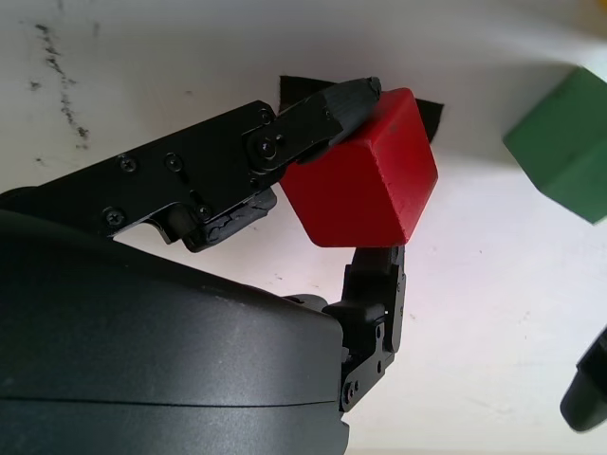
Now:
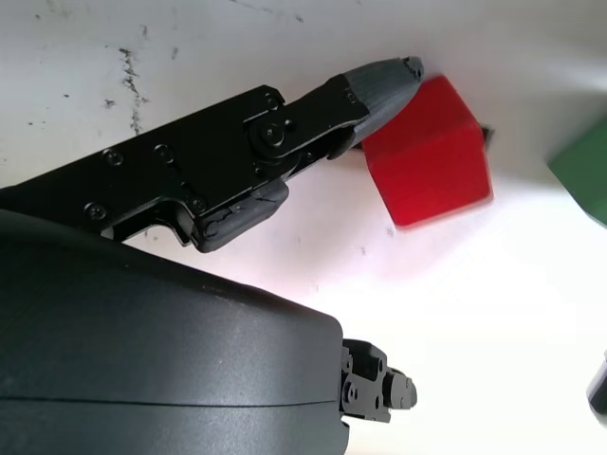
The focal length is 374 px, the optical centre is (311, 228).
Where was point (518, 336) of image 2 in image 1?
[493, 323]
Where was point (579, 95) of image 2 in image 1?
[529, 66]
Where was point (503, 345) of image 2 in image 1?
[479, 332]
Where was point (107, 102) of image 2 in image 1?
[32, 85]
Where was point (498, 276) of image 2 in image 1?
[466, 261]
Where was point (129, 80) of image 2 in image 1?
[52, 59]
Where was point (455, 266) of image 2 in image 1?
[421, 252]
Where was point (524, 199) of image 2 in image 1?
[483, 179]
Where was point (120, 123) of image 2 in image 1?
[50, 107]
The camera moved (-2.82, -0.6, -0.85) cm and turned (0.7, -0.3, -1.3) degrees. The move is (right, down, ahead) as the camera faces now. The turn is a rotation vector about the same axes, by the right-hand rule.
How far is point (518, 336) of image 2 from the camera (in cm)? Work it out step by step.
Same point in image 1: (493, 323)
Lens distortion: small
With the camera's turn undone = (493, 323) rotated by (-0.7, 0.3, 1.3) degrees = (494, 332)
Disparity in x = 494 − 518 = -24 px
Pixels from centre = 494 − 311 = 183 px
Depth = (focal length × move right − pixels from centre × move ahead) / disparity = (374 × (-2.82) − 183 × (-0.85)) / (-24) = (-1054.68 − (-155.55)) / (-24) = -899.13 / (-24) = 37.5 cm
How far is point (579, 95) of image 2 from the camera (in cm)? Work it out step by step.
Same point in image 1: (529, 66)
Lens distortion: small
With the camera's turn undone = (529, 66) rotated by (-0.7, 0.3, 1.3) degrees = (534, 76)
Disparity in x = 534 − 579 = -45 px
Pixels from centre = 534 − 311 = 223 px
Depth = (focal length × move right − pixels from centre × move ahead) / disparity = (374 × (-2.82) − 223 × (-0.85)) / (-45) = (-1054.68 − (-189.55)) / (-45) = -865.13 / (-45) = 19.2 cm
